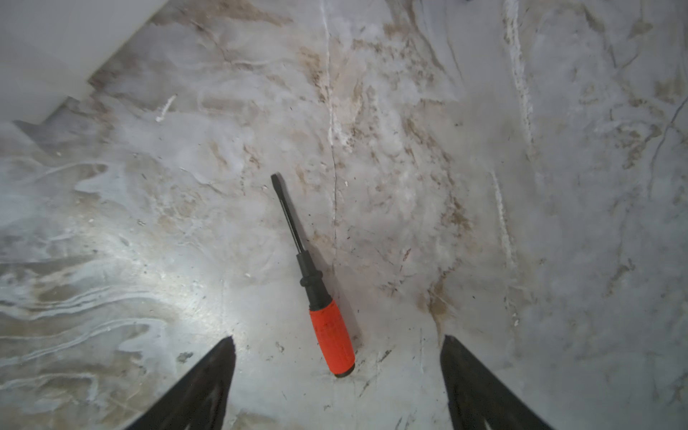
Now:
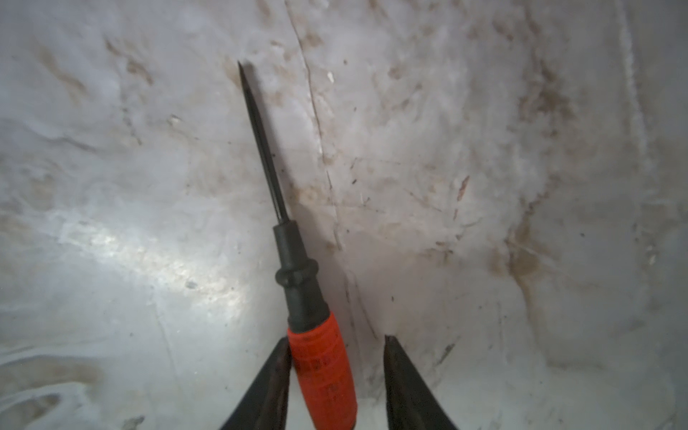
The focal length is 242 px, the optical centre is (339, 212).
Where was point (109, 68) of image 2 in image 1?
[241, 158]
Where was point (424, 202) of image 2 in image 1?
[384, 257]
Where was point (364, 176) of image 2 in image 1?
[354, 236]
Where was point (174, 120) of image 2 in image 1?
[264, 187]
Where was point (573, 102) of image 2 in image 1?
[470, 221]
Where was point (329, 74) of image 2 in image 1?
[346, 182]
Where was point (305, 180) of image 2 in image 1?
[323, 231]
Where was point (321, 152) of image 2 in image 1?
[334, 218]
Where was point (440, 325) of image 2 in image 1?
[384, 335]
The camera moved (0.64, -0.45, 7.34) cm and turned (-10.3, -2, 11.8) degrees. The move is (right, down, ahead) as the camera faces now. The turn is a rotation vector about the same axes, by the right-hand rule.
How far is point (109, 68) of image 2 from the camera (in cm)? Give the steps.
In image 1: (241, 158)
Lens distortion: small, but non-square pixels can throw off triangulation
Depth by eye ≈ 7.5 cm
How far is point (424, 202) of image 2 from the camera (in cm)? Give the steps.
In image 1: (384, 257)
Lens distortion: small
With the camera's turn undone = (384, 257) rotated by (10.3, 2, -11.8) degrees = (396, 203)
Parallax in x = 396 - 424 = -28 px
Pixels from centre = 396 - 339 = 57 px
Depth = (focal length * move right - pixels from centre * move ahead) / parallax = (242 * 0.64 - 57 * 7.34) / (-28) = (154.88 - 418.38) / (-28) = -263.5 / (-28) = 9.4 cm
